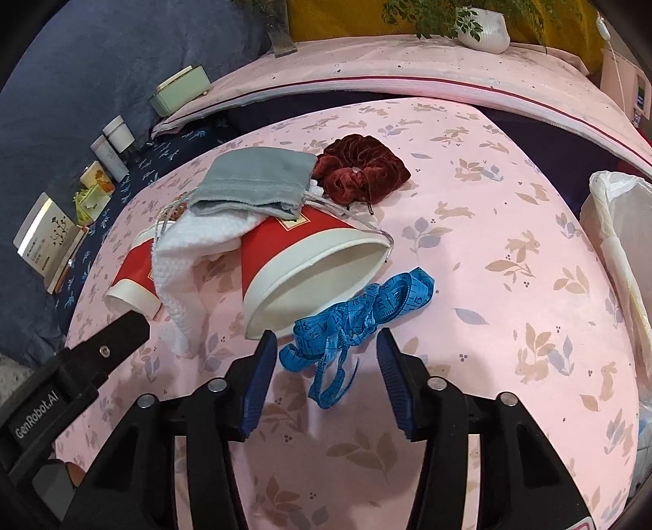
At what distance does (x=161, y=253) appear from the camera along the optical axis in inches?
4.95

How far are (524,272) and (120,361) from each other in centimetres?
23.3

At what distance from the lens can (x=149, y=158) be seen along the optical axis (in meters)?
0.614

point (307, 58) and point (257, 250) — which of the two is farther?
point (307, 58)

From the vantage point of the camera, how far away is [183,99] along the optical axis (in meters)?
0.575

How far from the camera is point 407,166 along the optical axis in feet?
0.663

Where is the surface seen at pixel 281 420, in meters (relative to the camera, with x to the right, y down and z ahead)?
(-0.025, 0.080, 0.121)

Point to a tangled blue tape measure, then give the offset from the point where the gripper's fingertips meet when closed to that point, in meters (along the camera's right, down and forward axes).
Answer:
[359,310], offset (0.016, -0.017, 0.003)

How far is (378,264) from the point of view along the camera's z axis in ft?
0.467

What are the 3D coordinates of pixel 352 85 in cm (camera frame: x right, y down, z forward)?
(3.9, -30.0, 32.0)

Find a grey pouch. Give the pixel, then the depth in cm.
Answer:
(253, 184), 14.0 cm

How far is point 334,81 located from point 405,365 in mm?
424

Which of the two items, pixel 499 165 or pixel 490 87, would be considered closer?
pixel 499 165

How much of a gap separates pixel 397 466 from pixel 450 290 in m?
0.102

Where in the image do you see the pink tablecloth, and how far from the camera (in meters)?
(509, 294), 0.122 meters

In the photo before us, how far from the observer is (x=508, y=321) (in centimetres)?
11.5

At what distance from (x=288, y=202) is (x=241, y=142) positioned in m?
0.265

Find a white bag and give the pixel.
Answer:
[620, 228]

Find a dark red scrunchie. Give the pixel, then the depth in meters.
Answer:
(359, 167), 0.187 meters

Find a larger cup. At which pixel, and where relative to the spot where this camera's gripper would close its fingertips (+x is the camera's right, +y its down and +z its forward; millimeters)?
[310, 261], offset (-9, -42, -14)

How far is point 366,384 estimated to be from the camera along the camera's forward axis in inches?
4.79

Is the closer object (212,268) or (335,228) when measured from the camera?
(335,228)

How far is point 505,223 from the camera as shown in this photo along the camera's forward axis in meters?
0.147
